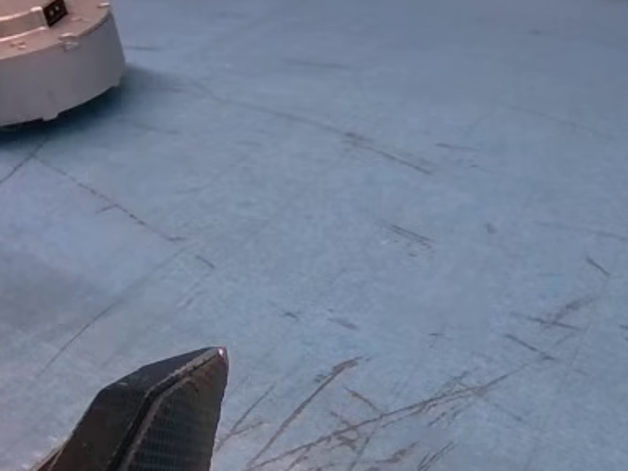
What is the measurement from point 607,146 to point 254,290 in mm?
155

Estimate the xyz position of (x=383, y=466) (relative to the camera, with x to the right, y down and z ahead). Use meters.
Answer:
(0.016, 0.053, 0.142)

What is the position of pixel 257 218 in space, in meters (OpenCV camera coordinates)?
(-0.019, -0.005, 0.227)

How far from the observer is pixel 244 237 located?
0.218 meters

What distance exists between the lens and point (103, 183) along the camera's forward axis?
0.250 metres

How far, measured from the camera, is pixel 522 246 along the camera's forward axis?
204 millimetres

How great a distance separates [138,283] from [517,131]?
162mm

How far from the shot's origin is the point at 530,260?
197 millimetres

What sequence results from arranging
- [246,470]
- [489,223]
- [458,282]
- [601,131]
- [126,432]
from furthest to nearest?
[601,131], [489,223], [458,282], [246,470], [126,432]

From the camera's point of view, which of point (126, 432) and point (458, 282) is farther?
point (458, 282)

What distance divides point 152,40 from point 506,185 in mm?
223

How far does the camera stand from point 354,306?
0.612ft

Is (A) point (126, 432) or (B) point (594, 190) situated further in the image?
(B) point (594, 190)

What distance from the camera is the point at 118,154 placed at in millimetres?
268

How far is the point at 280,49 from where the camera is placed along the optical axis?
347 millimetres

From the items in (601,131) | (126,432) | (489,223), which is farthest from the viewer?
(601,131)

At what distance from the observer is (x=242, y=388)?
0.164m

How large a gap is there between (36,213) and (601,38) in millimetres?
287

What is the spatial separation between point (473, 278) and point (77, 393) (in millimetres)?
116

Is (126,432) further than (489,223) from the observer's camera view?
No

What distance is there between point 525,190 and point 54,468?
19.6 centimetres

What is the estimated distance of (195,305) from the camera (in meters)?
0.193

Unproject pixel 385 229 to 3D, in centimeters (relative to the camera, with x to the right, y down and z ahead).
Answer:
(2.5, -0.2, 21.7)
